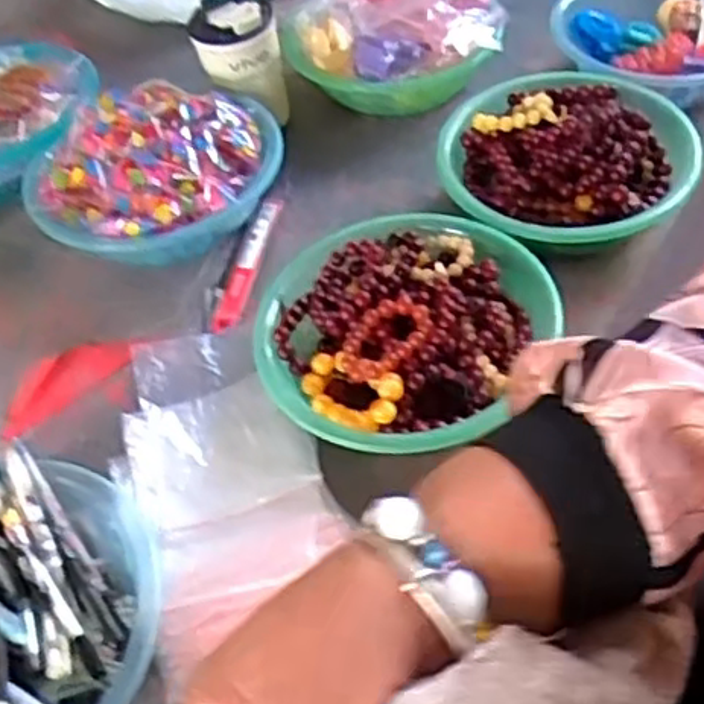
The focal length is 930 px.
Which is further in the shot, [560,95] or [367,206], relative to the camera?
[367,206]

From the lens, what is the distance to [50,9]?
135.4 cm

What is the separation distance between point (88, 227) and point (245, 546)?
35.7 centimetres

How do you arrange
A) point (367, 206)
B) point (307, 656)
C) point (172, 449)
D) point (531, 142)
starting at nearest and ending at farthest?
point (307, 656) → point (172, 449) → point (531, 142) → point (367, 206)

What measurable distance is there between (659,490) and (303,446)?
43.3 centimetres

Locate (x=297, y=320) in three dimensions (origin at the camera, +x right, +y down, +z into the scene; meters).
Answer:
(-0.044, -0.027, 0.780)

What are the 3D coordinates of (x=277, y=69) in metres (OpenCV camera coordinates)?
(-0.077, -0.297, 0.978)

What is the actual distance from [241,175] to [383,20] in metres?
0.250

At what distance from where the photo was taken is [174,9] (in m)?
1.185

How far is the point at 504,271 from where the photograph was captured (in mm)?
780

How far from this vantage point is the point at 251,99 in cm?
96.6

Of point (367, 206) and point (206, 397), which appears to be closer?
point (206, 397)

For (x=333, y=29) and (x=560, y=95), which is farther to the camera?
(x=333, y=29)

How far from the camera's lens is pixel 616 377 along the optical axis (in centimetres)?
31.1

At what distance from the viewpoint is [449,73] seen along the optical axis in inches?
38.24

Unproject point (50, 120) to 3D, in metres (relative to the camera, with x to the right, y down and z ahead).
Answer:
(-0.311, -0.241, 0.991)

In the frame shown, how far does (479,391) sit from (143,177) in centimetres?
37.0

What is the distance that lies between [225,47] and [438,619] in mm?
783

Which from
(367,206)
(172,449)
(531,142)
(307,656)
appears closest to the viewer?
(307,656)

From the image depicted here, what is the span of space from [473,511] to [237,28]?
0.757 metres

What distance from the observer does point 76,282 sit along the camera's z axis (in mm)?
911

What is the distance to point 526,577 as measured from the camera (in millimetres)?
303

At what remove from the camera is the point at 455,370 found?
2.358ft
